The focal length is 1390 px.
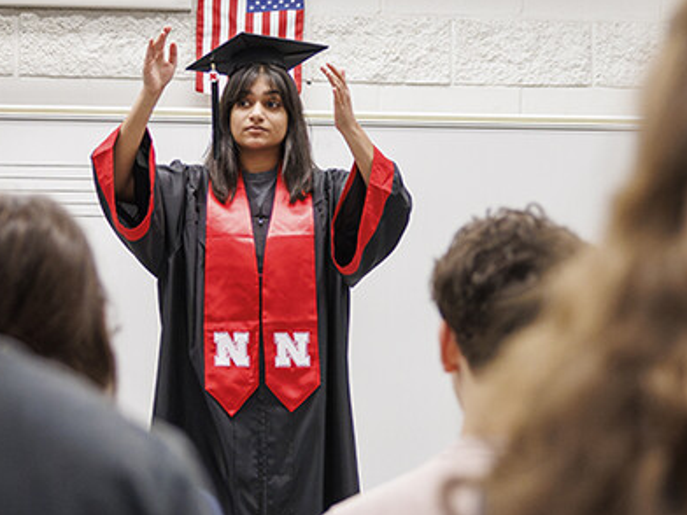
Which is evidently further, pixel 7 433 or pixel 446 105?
pixel 446 105

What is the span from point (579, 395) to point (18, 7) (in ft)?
12.5

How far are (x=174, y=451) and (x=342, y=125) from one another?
7.80ft

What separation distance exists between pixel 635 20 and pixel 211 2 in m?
1.27

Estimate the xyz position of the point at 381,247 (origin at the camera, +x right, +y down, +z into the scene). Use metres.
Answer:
(0.09, -0.02, 3.27)

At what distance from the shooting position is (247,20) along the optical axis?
4.08 meters

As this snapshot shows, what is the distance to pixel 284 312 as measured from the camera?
129 inches

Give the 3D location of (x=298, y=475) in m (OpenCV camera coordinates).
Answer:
(-0.10, 0.50, 3.22)

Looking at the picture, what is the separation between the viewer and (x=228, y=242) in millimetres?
3316

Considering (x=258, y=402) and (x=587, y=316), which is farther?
(x=258, y=402)

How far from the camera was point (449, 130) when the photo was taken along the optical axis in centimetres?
401

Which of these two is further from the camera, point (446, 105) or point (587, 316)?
point (446, 105)

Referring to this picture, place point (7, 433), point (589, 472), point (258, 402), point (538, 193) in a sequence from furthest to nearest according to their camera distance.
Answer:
point (538, 193) > point (258, 402) > point (7, 433) > point (589, 472)

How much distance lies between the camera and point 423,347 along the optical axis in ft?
13.0

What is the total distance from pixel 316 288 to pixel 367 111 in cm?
95

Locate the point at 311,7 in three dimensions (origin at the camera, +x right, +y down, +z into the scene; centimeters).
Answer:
(-9, -74, 416)

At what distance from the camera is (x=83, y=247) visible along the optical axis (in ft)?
4.42

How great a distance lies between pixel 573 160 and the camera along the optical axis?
401cm

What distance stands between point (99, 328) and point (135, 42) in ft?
9.50

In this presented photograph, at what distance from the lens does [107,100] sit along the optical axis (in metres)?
4.12

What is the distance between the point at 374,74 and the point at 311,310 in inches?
42.8

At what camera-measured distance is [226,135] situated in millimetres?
3373

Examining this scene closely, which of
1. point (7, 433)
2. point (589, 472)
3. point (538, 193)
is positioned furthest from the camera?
point (538, 193)
